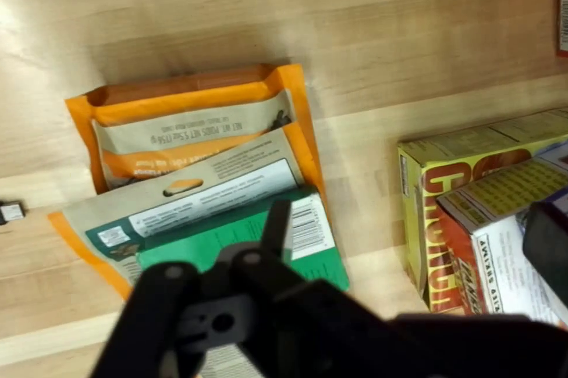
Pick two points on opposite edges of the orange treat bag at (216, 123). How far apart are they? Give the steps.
Physical size ≈ 14.9 cm
Edges: (84, 142), (308, 110)
Size in the image = √((308 − 84)² + (142 − 110)²) = 226 px
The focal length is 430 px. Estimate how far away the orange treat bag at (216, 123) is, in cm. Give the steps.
Depth = focal length × physical size / size in the image = 430 × 14.9 / 226 = 28.3 cm
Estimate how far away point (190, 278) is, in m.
0.10
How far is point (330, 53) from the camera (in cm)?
32.3
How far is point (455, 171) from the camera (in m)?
0.32
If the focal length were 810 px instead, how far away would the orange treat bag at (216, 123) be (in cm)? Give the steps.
Depth = focal length × physical size / size in the image = 810 × 14.9 / 226 = 53.4 cm
